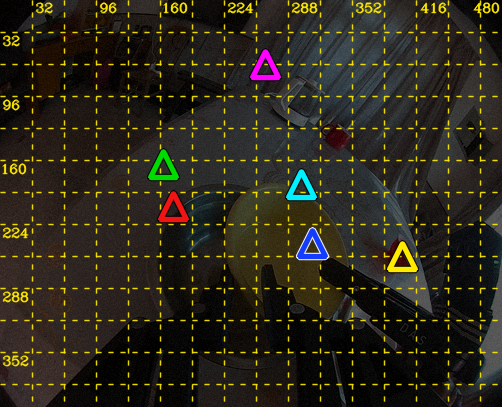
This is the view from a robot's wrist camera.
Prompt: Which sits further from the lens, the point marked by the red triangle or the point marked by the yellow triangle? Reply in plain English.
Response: Looks like the point marked by the yellow triangle.

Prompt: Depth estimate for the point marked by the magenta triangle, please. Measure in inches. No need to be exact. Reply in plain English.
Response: About 59 in from the camera.

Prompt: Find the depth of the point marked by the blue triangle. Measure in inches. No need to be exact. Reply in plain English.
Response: I'd estimate 7 in.

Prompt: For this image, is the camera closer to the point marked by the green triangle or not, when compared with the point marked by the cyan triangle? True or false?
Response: true

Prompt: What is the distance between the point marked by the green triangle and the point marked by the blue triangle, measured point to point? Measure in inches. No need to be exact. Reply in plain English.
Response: The distance is about 9 in.

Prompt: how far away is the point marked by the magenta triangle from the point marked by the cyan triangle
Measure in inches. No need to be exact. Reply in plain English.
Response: About 66 in apart.

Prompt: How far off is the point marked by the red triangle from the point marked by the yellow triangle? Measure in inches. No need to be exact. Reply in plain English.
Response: That's roughly 19 in.

